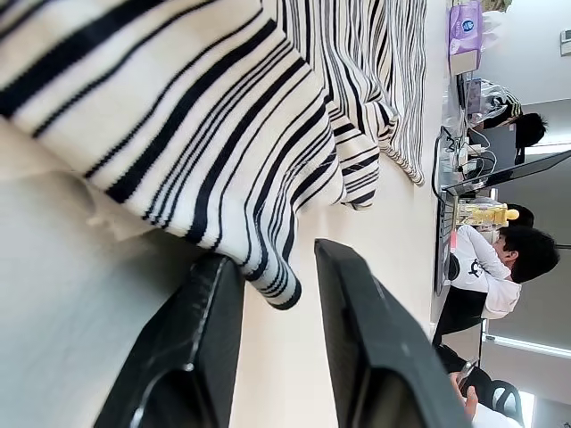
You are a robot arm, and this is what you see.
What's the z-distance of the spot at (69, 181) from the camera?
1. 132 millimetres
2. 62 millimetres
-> 2. 62 millimetres
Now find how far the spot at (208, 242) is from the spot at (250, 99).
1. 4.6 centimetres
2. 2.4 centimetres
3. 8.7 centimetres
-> 1. 4.6 centimetres
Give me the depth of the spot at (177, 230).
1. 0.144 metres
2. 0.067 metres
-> 2. 0.067 metres
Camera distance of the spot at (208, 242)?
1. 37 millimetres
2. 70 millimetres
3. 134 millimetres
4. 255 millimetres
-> 2. 70 millimetres
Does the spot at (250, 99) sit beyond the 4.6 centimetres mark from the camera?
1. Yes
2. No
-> 1. Yes
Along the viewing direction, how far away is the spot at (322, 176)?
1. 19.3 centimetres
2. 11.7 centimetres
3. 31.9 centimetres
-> 2. 11.7 centimetres
